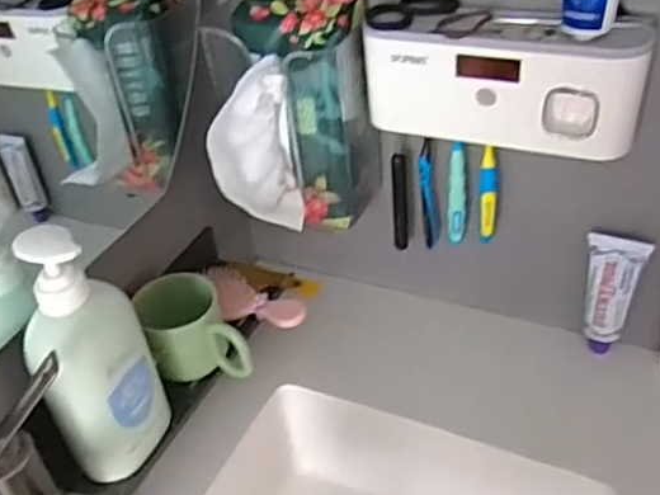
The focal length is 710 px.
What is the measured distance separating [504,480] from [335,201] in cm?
30.2

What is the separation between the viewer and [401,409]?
0.764m

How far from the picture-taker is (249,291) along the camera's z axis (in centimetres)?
71.8

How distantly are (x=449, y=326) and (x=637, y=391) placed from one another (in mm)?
195

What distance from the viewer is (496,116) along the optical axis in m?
0.577

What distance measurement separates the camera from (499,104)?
1.873 feet

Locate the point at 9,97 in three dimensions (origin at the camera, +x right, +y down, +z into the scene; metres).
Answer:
(-0.429, -0.201, 0.929)

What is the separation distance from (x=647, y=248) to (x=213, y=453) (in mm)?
430

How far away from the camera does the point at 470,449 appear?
688mm

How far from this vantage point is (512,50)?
0.539 metres

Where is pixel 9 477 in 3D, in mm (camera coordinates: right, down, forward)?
(-216, 155, 469)

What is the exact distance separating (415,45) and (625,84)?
0.514ft

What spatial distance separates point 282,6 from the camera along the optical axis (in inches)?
23.80

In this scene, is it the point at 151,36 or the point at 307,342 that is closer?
the point at 151,36

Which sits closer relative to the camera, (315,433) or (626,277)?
(626,277)

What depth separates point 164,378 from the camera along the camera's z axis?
62.5 centimetres

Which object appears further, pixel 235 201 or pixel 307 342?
pixel 307 342

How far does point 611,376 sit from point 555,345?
6.2cm

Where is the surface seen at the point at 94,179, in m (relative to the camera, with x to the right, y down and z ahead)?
(-0.236, -0.068, 0.700)

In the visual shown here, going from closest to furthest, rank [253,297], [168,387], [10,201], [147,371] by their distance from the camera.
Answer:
[147,371] → [168,387] → [253,297] → [10,201]

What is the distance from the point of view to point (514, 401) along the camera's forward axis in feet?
2.488

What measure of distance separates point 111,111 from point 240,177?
15.7cm

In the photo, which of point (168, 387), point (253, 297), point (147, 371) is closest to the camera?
point (147, 371)
